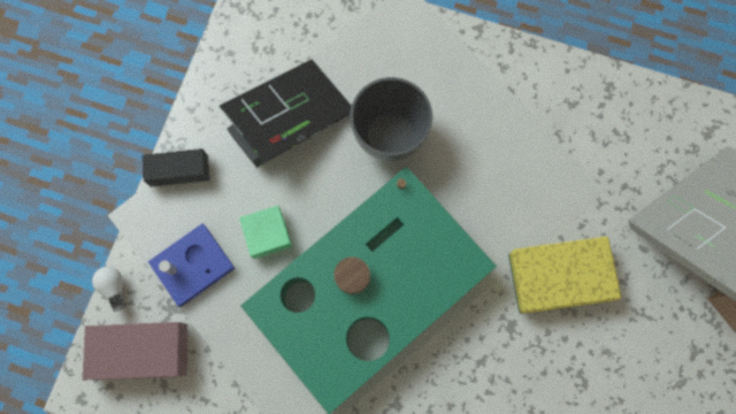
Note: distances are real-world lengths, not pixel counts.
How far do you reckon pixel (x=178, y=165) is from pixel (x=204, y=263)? roughly 103 millimetres
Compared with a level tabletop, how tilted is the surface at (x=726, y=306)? roughly 90 deg
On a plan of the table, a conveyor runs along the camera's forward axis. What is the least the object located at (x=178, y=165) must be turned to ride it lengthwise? roughly 88 deg
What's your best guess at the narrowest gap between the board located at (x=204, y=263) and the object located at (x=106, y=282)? roughly 28 millimetres
